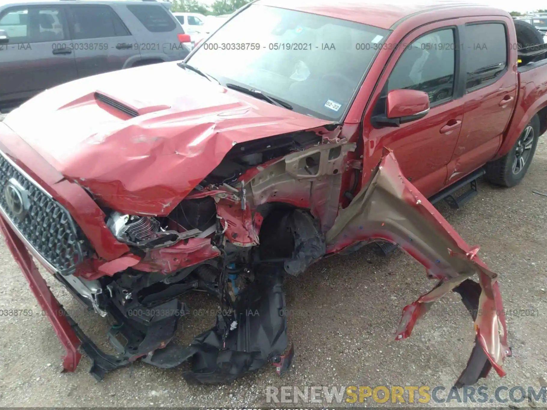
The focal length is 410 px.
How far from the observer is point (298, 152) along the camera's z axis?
2.34 m

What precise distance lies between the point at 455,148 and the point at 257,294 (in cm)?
211

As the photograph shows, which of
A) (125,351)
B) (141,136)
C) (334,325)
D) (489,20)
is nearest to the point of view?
(141,136)

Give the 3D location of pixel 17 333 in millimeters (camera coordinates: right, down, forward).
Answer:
(-1669, 840, 2691)

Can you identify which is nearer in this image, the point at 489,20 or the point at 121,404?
the point at 121,404

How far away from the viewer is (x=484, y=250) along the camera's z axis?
12.5ft

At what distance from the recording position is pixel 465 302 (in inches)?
89.0

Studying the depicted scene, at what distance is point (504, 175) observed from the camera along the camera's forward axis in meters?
4.75

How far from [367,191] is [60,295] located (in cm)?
232

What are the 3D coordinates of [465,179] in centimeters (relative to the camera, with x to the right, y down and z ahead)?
(193, -26, 413)

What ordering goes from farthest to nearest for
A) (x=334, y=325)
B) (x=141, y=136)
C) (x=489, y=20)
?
(x=489, y=20), (x=334, y=325), (x=141, y=136)

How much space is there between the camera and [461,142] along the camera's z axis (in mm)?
3484

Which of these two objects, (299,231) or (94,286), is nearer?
(94,286)

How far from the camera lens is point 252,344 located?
2.45m

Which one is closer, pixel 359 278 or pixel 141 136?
pixel 141 136

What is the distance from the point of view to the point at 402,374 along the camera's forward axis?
102 inches

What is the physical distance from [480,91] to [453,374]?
229 cm

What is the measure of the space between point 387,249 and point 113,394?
2.02m

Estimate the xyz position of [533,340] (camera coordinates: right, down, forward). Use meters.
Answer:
(1.82, 0.95, 2.88)

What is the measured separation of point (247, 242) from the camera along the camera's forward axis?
2.19m

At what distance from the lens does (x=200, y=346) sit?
2.43 m

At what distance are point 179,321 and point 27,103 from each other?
1748 millimetres

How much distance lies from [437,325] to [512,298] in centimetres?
77
